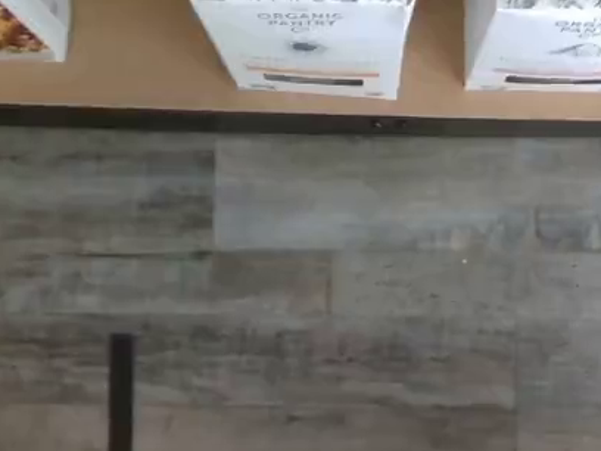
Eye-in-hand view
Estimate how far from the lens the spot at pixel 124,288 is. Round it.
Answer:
Approx. 0.73 m.
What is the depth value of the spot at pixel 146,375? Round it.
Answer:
Approx. 0.72 m.
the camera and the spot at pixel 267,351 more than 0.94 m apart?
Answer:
No.
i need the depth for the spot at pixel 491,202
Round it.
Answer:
Approx. 0.72 m.
